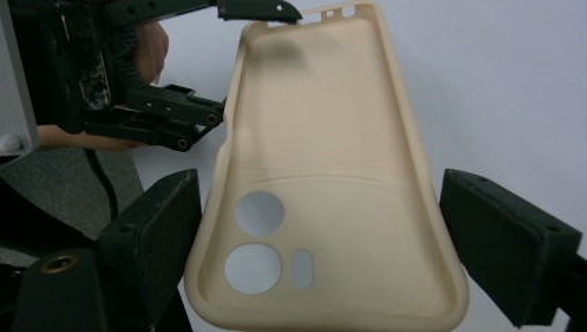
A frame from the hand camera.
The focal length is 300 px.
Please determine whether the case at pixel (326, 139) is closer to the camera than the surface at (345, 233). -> no
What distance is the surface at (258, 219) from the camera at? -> 21.8 cm
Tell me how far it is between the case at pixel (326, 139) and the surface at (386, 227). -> 4.2 cm
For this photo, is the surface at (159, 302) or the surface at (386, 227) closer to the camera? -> the surface at (159, 302)
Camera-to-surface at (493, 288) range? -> 7.2 cm
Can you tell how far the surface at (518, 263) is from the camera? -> 6.4 cm
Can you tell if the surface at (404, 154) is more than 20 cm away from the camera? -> no
